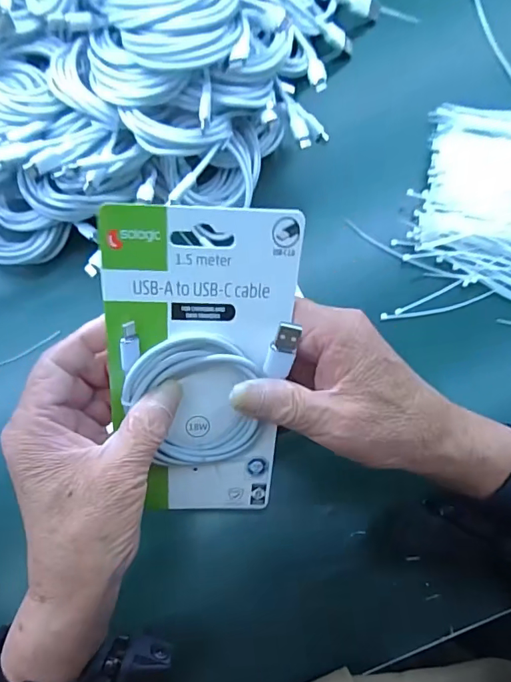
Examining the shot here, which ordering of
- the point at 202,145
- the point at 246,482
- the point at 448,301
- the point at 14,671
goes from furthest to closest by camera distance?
the point at 448,301
the point at 202,145
the point at 246,482
the point at 14,671

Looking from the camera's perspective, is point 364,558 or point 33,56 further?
point 33,56

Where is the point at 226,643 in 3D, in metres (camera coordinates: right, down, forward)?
(-0.022, 0.235, 0.307)

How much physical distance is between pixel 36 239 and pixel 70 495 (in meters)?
0.266

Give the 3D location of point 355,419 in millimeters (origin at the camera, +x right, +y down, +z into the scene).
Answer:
(51, 44, 240)

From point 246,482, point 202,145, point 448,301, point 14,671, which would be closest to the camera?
point 14,671

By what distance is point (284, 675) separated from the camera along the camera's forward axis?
30.1 cm

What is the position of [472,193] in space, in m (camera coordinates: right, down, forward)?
(0.169, -0.105, 0.421)

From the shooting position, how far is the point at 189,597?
31.7 cm

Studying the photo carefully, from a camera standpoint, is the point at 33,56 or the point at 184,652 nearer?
the point at 184,652

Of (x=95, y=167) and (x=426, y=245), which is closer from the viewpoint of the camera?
(x=95, y=167)

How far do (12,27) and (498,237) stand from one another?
40.0 centimetres

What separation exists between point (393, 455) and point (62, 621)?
0.628ft

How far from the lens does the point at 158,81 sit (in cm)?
36.5

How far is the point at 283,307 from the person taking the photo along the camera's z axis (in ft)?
0.845

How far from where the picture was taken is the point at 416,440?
0.803 feet

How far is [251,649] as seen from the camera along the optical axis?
30.8 centimetres

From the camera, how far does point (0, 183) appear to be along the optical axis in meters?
0.400

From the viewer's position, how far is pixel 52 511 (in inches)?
7.82

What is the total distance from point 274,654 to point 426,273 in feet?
1.087

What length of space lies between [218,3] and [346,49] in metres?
0.158

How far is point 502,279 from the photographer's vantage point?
407 mm

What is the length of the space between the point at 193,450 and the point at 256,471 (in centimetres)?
4.7
